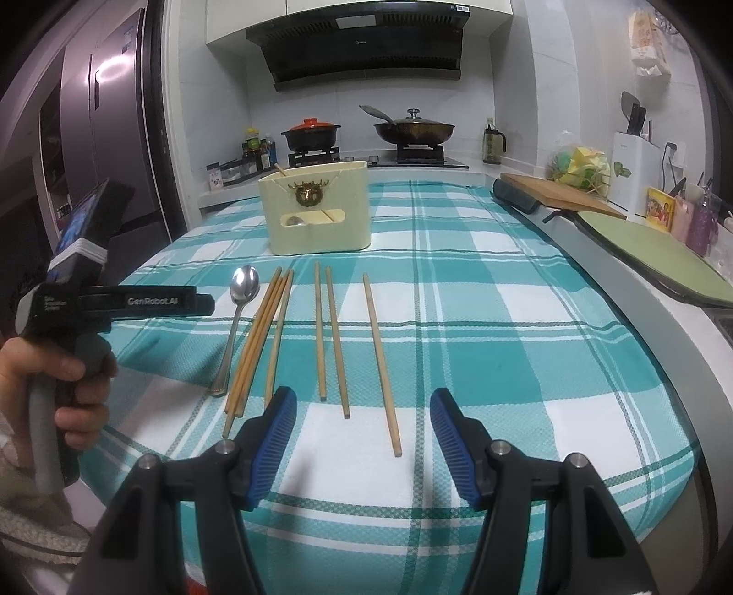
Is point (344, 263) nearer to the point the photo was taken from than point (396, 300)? No.
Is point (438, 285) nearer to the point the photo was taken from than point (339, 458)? No.
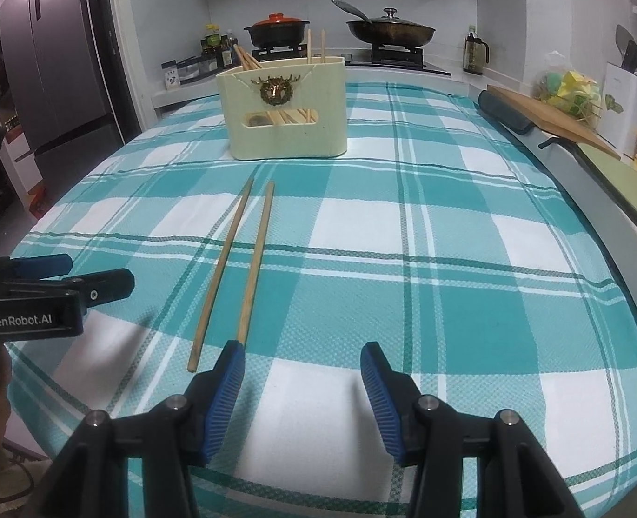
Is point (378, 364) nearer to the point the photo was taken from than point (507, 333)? Yes.
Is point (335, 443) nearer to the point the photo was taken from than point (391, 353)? Yes.
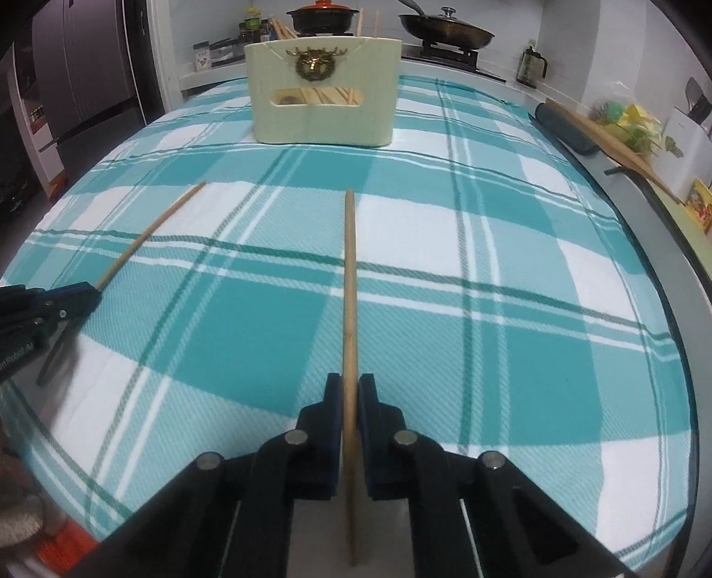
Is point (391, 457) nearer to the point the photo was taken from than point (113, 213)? Yes.
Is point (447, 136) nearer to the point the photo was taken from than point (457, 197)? No.
